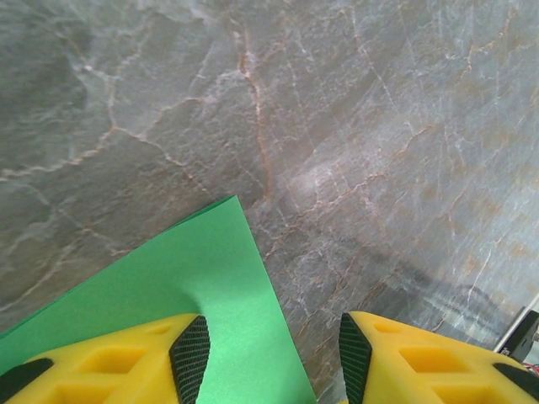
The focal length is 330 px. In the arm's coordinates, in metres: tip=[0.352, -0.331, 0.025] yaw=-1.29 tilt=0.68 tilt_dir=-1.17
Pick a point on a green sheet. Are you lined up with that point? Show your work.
Green sheet: at (203, 267)
Spot straight below the gripper: (249, 307)
Error right in the image ~ -0.013 m
Error up in the image ~ 0.019 m
Image right, in the arm's axes = (cos(yaw), sin(yaw)) = (cos(-1.29), sin(-1.29)) = (0.277, -0.961)
Image up, in the arm's axes = (-sin(yaw), cos(yaw)) = (0.961, 0.277)
Move = error right * image right + error up * image up = -0.013 * (0.277, -0.961) + 0.019 * (0.961, 0.277) = (0.015, 0.018) m
Goal = tip + move = (0.352, -0.331) + (0.015, 0.018) = (0.367, -0.313) m
Length of the move = sqrt(0.015**2 + 0.018**2) = 0.023 m
Lined up (within 0.02 m)? 0.023 >= 0.02, so no
